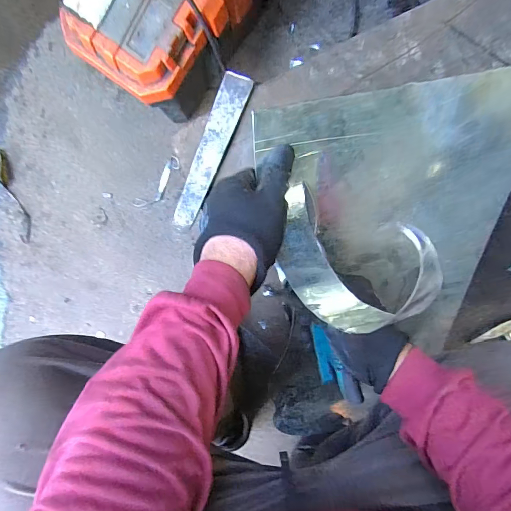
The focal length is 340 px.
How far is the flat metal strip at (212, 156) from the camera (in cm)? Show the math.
Endpoints: (242, 75), (178, 227)
Real size ~ 18.6 cm
Size in pixels = sqrt((242 - 178)**2 + (227 - 75)**2) = 165 px
Distance from the camera = focal length * real size / size in pixels = 340 * 18.6 / 165 = 38.3 cm
